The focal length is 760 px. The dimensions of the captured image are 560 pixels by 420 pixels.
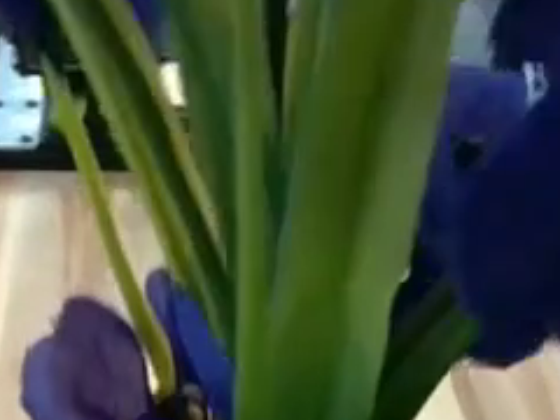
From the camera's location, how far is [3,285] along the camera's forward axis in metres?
0.540

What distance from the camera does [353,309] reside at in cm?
7.0

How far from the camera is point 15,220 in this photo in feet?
1.954

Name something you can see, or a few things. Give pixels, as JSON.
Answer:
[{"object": "blossoms", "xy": [120, 397]}]

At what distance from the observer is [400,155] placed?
0.068 m

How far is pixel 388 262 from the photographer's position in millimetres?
70

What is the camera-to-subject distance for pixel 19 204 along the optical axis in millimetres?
611

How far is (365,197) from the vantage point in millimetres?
68

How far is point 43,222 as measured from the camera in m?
0.598
